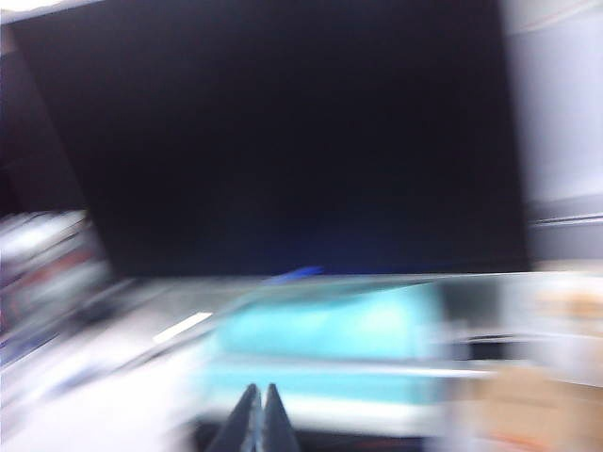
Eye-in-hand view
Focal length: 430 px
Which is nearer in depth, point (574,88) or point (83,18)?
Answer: point (83,18)
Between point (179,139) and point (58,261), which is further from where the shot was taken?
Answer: point (58,261)
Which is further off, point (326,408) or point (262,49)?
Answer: point (326,408)
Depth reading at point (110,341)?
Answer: 770 mm
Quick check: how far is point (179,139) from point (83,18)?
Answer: 145 mm
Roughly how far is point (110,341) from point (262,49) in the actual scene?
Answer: 616 mm
